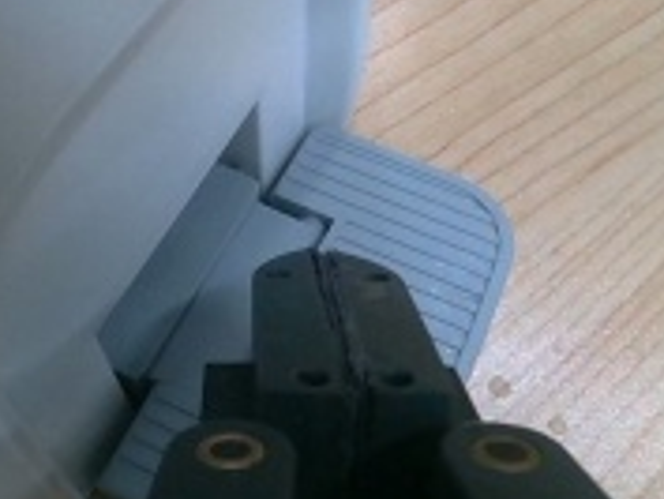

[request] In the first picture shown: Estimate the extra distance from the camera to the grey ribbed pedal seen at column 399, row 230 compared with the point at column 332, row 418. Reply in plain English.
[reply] Roughly 6 centimeters.
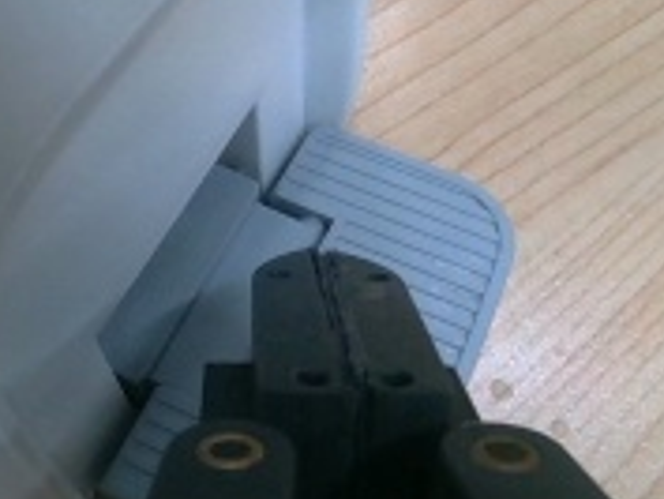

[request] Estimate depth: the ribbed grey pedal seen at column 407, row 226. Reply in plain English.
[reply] That's 14 centimeters.
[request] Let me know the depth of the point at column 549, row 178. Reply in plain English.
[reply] I'd estimate 15 centimeters.
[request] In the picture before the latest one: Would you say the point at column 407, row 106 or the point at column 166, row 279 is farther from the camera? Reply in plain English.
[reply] That would be the point at column 407, row 106.
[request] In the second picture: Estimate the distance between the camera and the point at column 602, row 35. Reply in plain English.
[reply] I'd estimate 17 centimeters.
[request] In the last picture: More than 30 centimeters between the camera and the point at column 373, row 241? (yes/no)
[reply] no
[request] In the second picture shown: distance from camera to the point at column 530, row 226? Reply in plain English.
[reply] The depth is 14 centimeters.
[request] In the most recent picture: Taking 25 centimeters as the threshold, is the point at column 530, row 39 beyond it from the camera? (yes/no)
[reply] no
